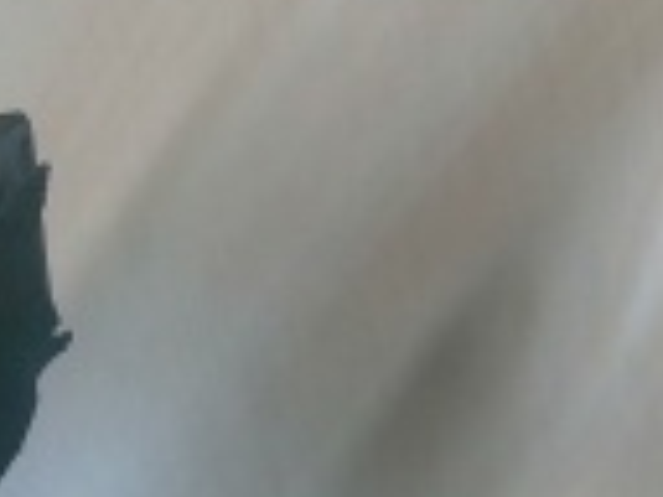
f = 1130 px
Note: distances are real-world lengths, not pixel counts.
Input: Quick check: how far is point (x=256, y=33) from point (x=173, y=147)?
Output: About 2.0 cm.
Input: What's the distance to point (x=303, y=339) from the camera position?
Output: About 14.4 cm.
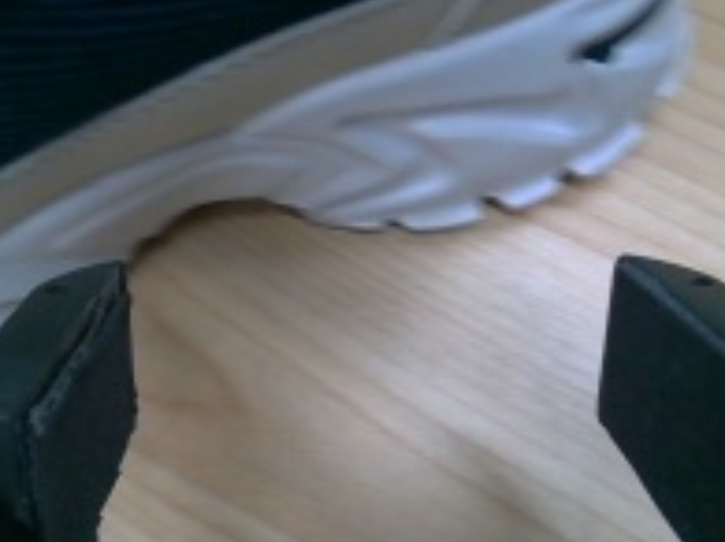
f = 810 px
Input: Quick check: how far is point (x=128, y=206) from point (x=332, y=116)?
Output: About 2.6 cm.
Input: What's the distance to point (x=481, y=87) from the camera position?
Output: About 9.8 cm.
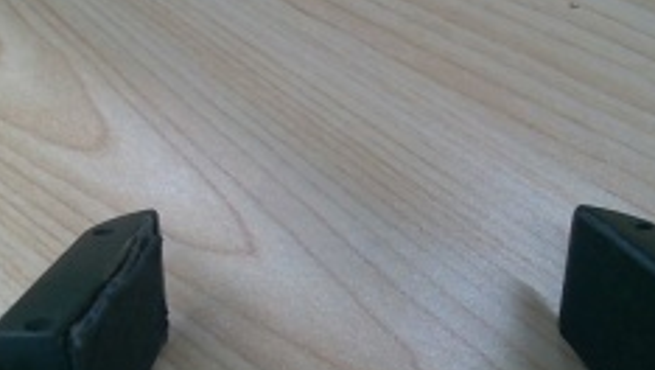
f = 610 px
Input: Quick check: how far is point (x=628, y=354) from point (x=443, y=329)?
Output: About 3.4 cm.
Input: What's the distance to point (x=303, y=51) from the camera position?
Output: About 13.9 cm.
